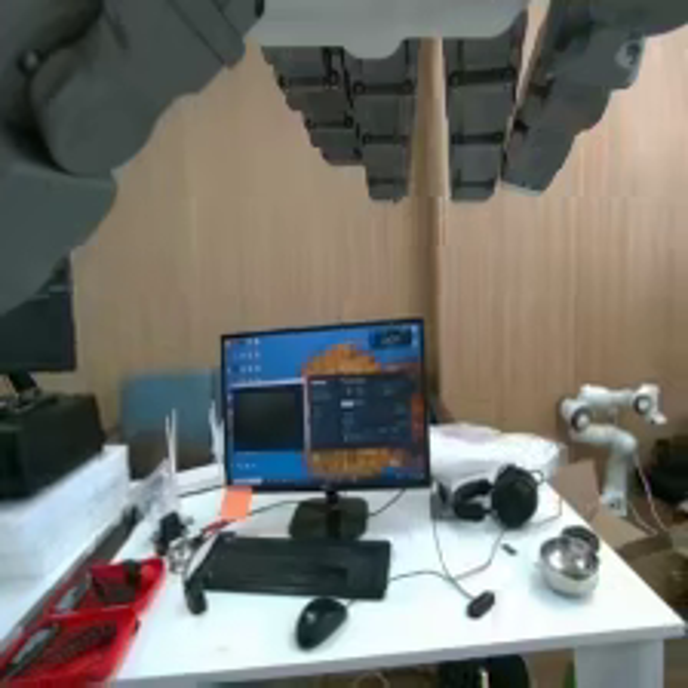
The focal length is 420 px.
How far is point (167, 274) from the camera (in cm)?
272.5
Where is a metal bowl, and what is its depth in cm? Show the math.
Position in the image: (569, 566)
Edge pixels: (542, 566), (597, 566)
Apparent size = 597 - 542 = 55 px
Physical size ≈ 10.1 cm
Depth = focal length × physical size / apparent size = 420 × 10.1 / 55 = 77.1 cm
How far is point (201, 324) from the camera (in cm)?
274.9
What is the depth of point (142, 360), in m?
2.762
